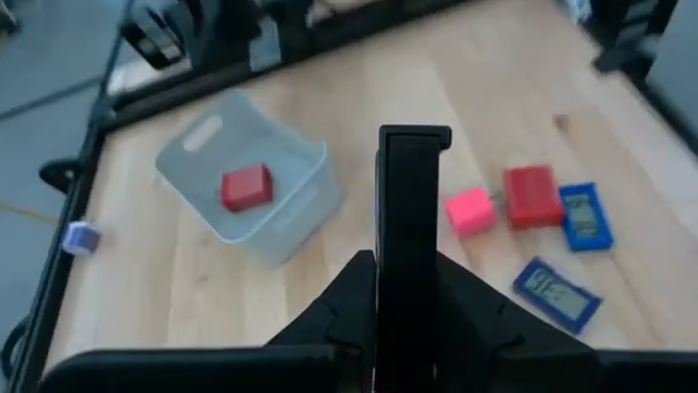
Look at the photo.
Determine whether the pink block @ (467, 211) is positioned at a distance of less than 20 centimeters from the camera.
Nope
Please report the distance between the lens and the red block @ (530, 197). (Unit: cm) No need to be exact. Digits only.
36
Along the viewing direction, how far away is point (195, 11) in cm? No need to be exact. Digits only.
34
Checking: how far is point (13, 117) from my camera right now in cm? No need to be exact. Digits only.
260
